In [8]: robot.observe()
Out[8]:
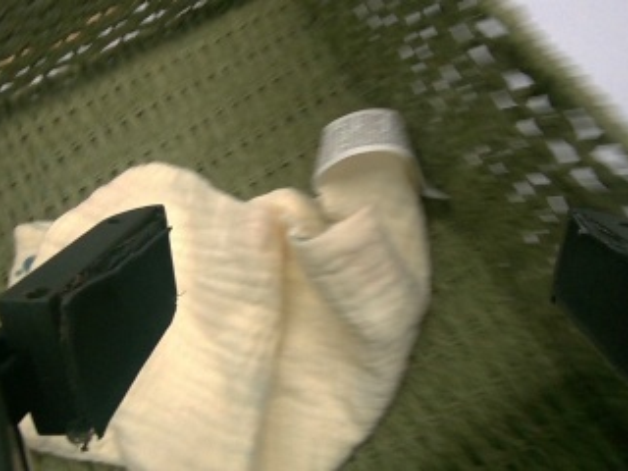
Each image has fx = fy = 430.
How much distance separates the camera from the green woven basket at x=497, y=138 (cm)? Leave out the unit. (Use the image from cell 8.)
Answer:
14.7
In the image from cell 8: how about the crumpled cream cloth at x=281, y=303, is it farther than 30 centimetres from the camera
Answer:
No.
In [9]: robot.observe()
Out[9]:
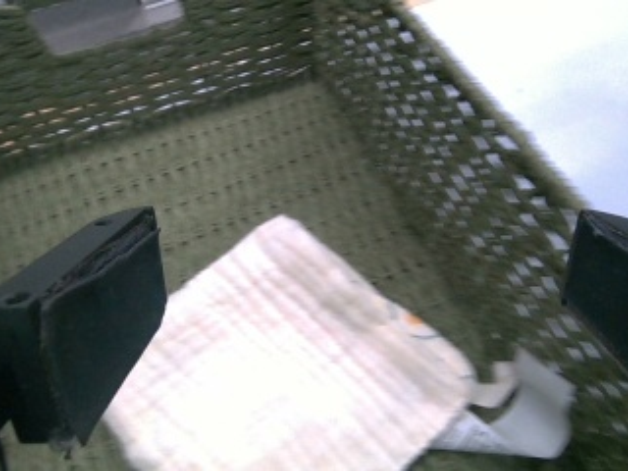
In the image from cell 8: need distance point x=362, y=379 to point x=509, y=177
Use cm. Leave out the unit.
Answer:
10.4
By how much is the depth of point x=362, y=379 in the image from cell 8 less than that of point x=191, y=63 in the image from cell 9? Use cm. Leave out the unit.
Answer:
11.1
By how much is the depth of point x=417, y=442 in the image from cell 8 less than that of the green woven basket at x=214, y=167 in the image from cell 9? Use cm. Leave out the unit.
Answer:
11.1
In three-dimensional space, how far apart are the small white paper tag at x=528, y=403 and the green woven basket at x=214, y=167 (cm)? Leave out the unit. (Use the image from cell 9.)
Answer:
23.4
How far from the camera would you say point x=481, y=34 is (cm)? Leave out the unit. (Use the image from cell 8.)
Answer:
12.8
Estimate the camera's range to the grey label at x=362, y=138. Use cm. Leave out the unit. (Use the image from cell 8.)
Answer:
19.4
